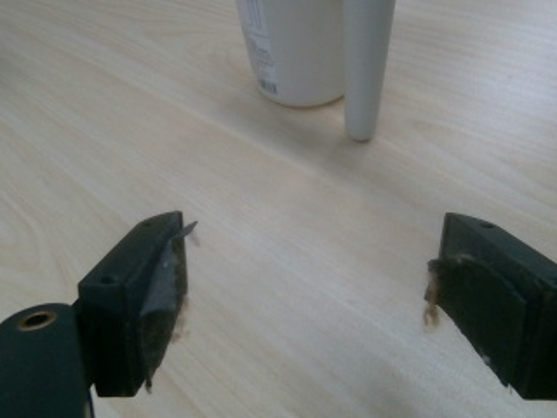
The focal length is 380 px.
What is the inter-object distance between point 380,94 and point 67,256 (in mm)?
181

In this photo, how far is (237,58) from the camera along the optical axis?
278mm

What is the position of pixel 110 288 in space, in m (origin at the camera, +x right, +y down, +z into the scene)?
(-0.029, 0.014, 0.065)

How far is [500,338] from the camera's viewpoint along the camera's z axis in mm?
75

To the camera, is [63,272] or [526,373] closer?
[526,373]

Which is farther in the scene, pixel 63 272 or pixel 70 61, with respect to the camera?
pixel 70 61

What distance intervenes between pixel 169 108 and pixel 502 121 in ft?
0.67

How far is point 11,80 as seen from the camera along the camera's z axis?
0.987 ft

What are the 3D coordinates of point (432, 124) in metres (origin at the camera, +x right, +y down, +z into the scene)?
(0.088, -0.048, 0.216)

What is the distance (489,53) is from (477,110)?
0.190 feet

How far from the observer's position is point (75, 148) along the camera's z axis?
0.795ft

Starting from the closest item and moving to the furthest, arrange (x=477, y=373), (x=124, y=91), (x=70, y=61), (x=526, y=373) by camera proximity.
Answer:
(x=526, y=373), (x=477, y=373), (x=124, y=91), (x=70, y=61)

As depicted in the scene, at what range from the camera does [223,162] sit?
0.718ft

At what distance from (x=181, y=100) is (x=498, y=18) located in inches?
9.05

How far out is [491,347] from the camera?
78 mm

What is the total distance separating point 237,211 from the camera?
197 millimetres

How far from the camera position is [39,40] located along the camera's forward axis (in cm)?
33.3
